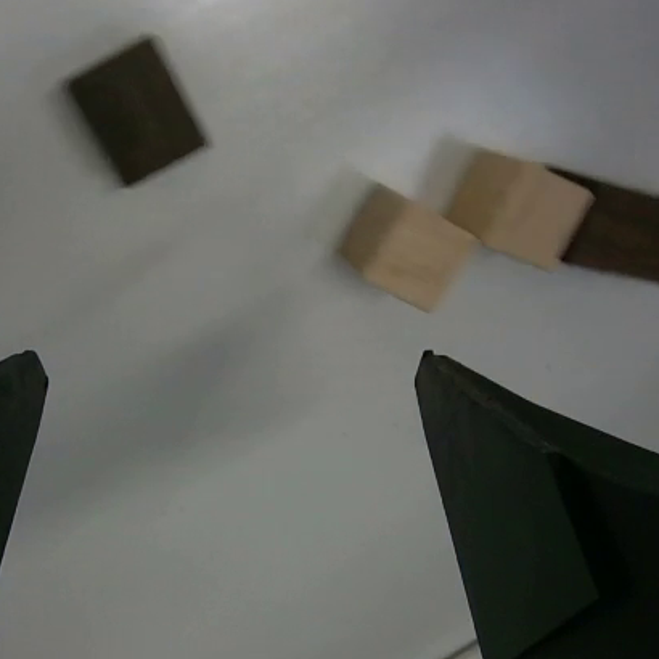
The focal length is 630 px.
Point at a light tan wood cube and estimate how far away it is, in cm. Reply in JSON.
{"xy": [407, 251], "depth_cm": 20.1}
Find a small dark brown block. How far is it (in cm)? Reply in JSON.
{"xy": [129, 98], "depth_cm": 18.0}
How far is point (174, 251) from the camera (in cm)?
21.6
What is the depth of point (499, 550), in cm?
10.3
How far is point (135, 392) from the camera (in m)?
0.233
